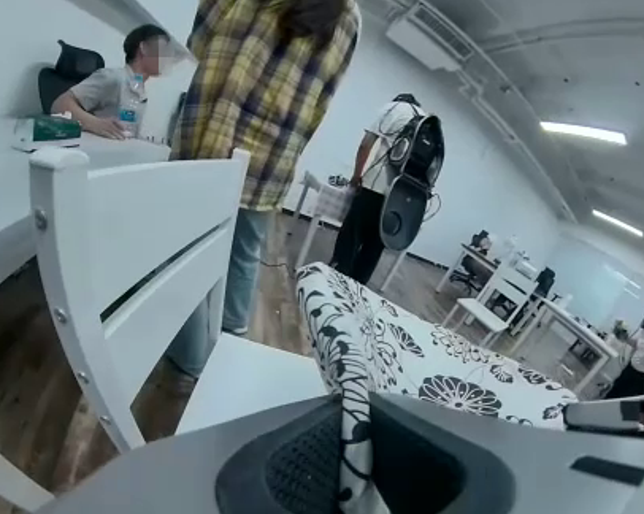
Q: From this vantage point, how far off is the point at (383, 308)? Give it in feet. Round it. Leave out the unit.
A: 1
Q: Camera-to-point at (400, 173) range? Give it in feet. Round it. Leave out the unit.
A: 4
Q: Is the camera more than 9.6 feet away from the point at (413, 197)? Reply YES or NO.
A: NO
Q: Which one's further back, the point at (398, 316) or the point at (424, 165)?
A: point at (424, 165)
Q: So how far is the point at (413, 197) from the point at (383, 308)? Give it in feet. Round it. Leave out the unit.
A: 4
